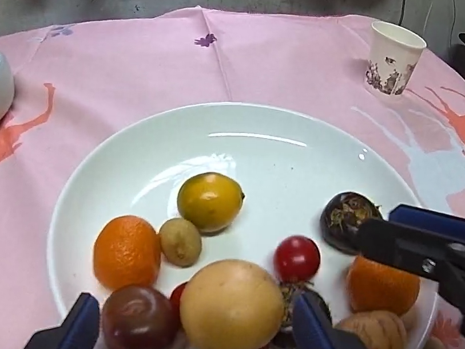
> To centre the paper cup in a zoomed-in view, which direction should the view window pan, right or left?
right
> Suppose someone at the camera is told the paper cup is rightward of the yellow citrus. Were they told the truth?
yes
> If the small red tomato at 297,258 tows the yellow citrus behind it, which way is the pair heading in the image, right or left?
right
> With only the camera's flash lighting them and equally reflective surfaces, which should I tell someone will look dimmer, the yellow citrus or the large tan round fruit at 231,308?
the yellow citrus
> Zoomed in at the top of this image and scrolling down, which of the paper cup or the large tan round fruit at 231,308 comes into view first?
the paper cup
